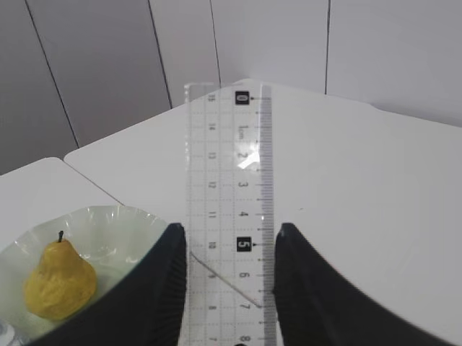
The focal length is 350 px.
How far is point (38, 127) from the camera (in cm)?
120.5
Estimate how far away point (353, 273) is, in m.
0.44
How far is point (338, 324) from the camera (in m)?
0.07
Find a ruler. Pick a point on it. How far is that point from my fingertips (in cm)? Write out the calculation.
Where the fingertips would meet: pixel (228, 233), depth ≈ 12.1 cm
Ruler: pixel (230, 209), depth ≈ 12.3 cm
Forward = object depth - fingertip depth = 12.3 - 12.1 = 0.2 cm
Right of the fingertips ≈ 0.1 cm
Down from the fingertips ≈ -0.8 cm
Straight-line distance = sqrt(forward^2 + right^2 + down^2) = sqrt(0.2^2 + 0.1^2 + (-0.8)^2) = 0.8 cm
